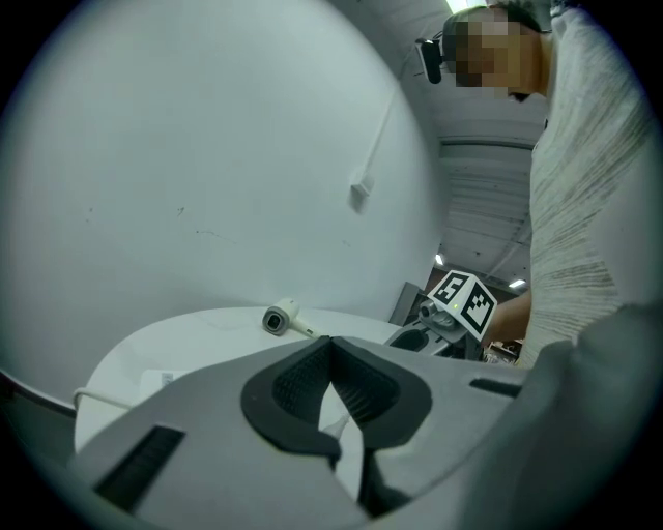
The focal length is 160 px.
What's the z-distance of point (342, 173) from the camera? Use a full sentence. Measured from the camera, point (342, 173) is 558 mm away.
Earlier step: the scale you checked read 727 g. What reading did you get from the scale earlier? The scale read 727 g.
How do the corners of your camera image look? Dark, with heavy fisheye vignetting.
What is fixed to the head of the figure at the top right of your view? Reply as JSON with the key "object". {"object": "head-mounted camera"}
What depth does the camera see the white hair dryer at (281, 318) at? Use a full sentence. The distance between the camera and the white hair dryer at (281, 318) comes out to 363 mm.
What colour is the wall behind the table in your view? The wall is white.
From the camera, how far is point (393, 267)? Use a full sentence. The distance from the camera to point (393, 267) is 1097 mm.
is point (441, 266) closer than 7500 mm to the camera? yes
